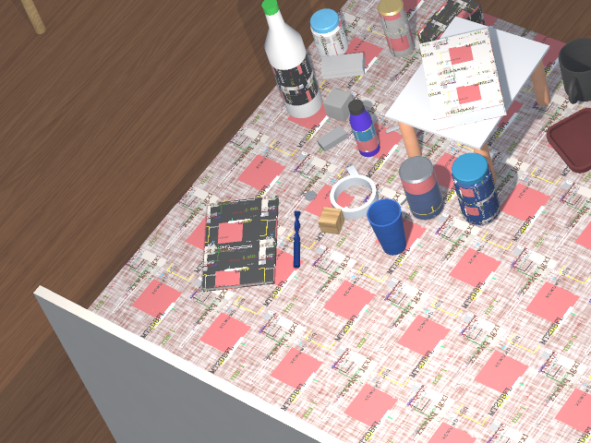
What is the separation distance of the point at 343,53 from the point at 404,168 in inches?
18.03

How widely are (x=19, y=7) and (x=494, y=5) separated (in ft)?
4.31

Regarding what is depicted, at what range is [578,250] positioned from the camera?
13.233 ft

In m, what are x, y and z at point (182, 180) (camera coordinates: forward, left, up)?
(5.381, 0.280, 0.102)

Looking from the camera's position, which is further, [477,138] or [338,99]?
[338,99]

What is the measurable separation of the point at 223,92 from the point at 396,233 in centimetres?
154.6

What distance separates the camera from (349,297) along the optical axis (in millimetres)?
4089

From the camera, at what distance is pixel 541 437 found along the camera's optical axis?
3.81m

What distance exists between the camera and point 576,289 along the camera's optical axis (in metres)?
3.98

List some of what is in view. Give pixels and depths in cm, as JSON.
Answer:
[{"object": "block", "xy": [331, 221], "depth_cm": 416.4}, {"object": "can", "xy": [421, 187], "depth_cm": 407.8}]

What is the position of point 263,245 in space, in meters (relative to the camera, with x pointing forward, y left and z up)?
(4.200, 0.062, -0.046)

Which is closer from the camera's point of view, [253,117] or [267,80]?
[253,117]

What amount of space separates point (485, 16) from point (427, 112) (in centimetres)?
40.3

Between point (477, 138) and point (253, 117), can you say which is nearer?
point (477, 138)

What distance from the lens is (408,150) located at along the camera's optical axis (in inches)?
166.75

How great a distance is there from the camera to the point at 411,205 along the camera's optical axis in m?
4.13

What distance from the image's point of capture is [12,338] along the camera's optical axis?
17.061 ft

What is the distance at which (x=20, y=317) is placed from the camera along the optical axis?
5234mm
